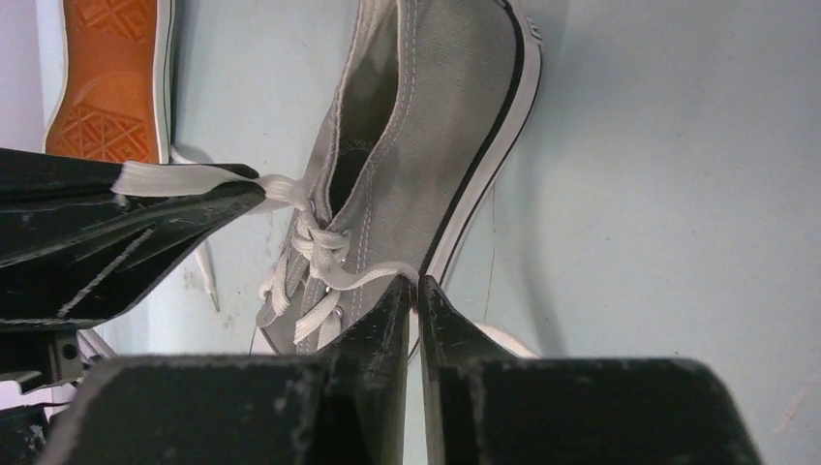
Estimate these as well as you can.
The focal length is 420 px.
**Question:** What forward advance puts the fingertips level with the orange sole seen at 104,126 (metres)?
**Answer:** 0.187 m

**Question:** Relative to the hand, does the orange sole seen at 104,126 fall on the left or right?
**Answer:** Left

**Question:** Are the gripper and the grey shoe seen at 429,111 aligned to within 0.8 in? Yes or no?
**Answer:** No

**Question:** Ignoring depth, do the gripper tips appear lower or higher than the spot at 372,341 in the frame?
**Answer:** Higher

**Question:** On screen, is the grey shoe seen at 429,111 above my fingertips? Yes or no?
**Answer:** Yes

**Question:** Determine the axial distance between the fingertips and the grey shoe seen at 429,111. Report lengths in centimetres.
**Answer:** 5.3 cm

